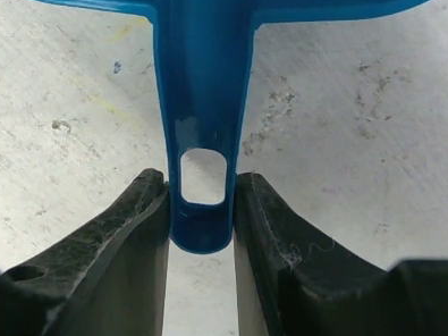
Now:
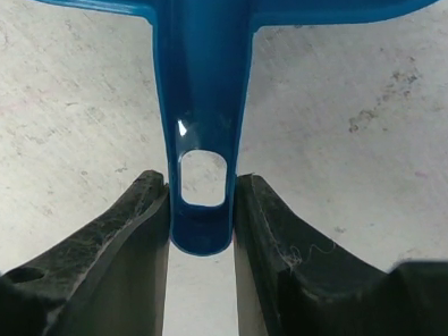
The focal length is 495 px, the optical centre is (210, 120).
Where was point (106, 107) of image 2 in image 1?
[10, 153]
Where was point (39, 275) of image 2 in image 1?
on the gripper
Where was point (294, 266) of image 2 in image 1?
on the gripper
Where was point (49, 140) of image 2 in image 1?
out of view
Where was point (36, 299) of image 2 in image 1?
on the gripper
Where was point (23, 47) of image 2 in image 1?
out of view
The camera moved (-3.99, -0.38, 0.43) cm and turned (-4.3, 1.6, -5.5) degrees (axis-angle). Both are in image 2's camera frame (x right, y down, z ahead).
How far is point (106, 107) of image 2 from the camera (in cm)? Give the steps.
In image 1: (10, 153)
Lens distortion: small
With the camera's turn undone = (10, 153) rotated by (4.3, -1.6, 5.5) degrees = (-7, 96)
Shift in x = -7 - 106 = -113 px
Pixels from centre = -7 - 210 = -217 px
Depth = (focal length * move right - pixels from centre * move ahead) / shift = (495 * (-3.99) - (-217) * 0.43) / (-113) = (-1975.05 - (-93.31)) / (-113) = -1881.74 / (-113) = 16.7 cm
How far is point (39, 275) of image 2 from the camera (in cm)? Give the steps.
In image 1: it moves with the camera, so can't triangulate
Depth ~ 7.2 cm
